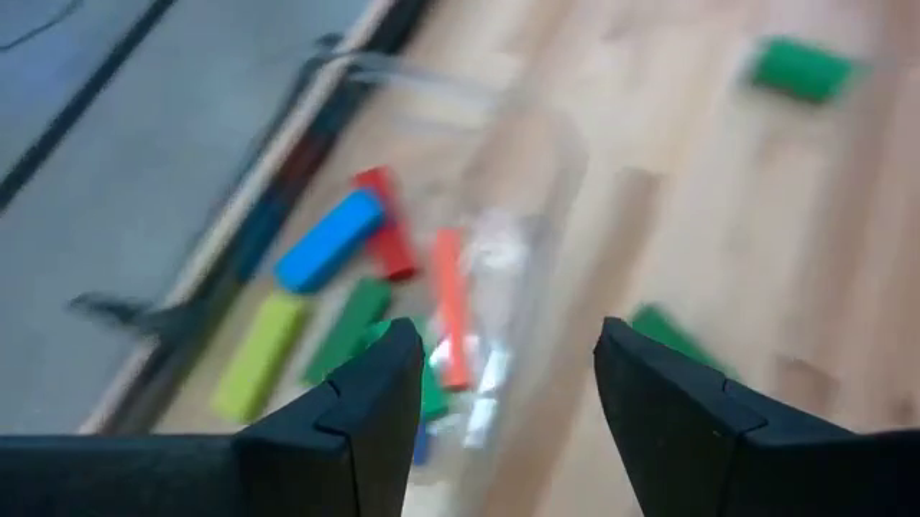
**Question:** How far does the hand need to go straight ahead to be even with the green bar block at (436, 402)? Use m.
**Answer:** About 0.125 m.

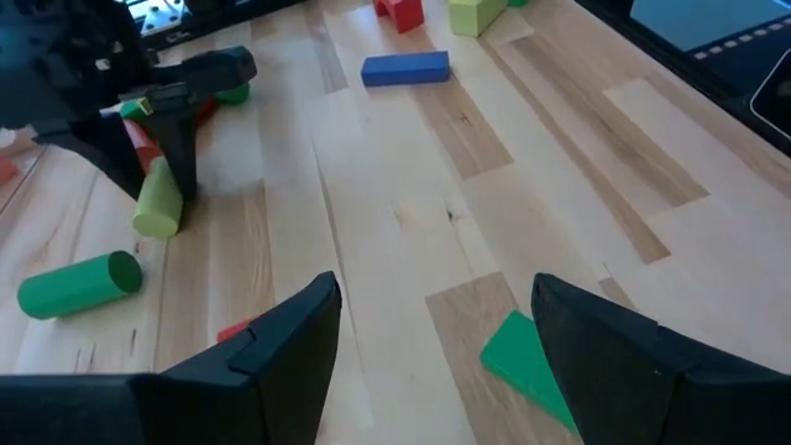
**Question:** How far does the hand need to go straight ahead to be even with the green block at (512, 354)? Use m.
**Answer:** About 0.059 m.

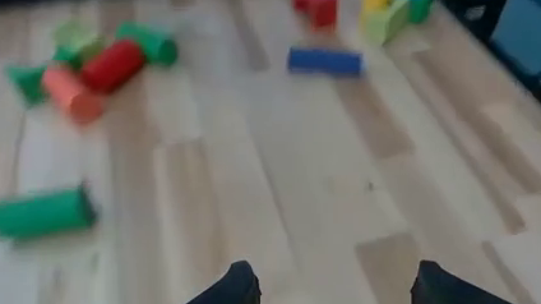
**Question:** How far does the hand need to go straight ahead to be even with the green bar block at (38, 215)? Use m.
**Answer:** About 0.173 m.

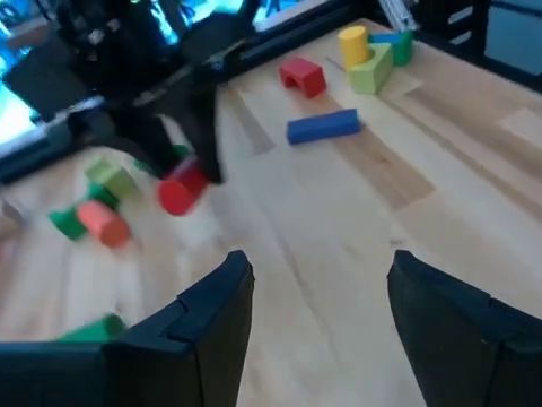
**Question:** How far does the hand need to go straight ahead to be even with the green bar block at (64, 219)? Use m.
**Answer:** About 0.251 m.

